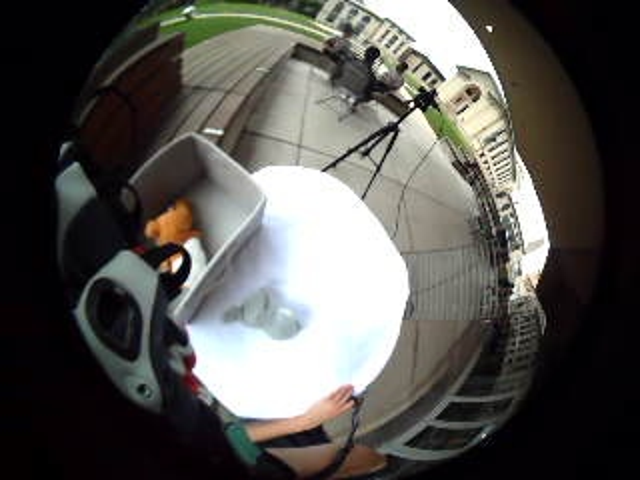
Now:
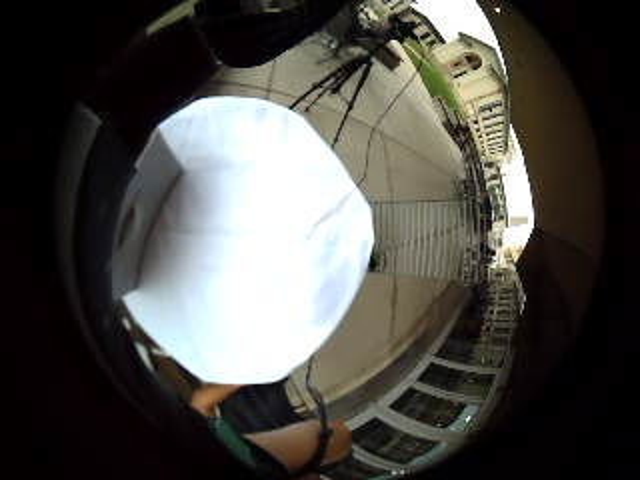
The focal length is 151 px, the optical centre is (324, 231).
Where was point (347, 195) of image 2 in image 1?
[387, 252]
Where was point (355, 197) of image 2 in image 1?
[392, 252]
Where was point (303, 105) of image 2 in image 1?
[333, 161]
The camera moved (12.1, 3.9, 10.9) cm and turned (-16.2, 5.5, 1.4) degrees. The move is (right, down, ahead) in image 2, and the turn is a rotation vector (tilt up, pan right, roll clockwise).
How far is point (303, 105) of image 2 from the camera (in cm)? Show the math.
In image 1: (333, 161)
Lens distortion: too large to triangulate
Estimated depth ≈ 101.9 cm
